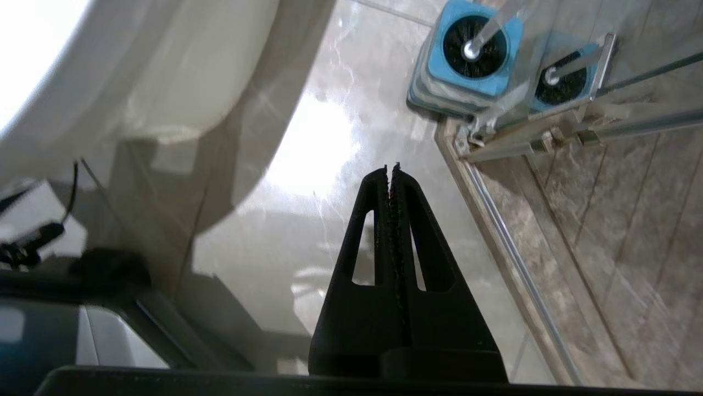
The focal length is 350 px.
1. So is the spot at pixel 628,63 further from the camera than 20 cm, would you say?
yes
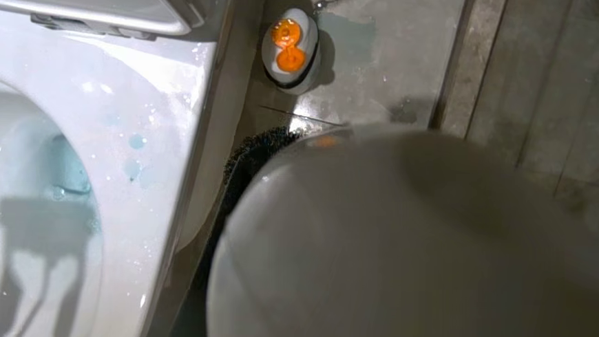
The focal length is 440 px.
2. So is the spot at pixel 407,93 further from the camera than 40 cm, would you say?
yes
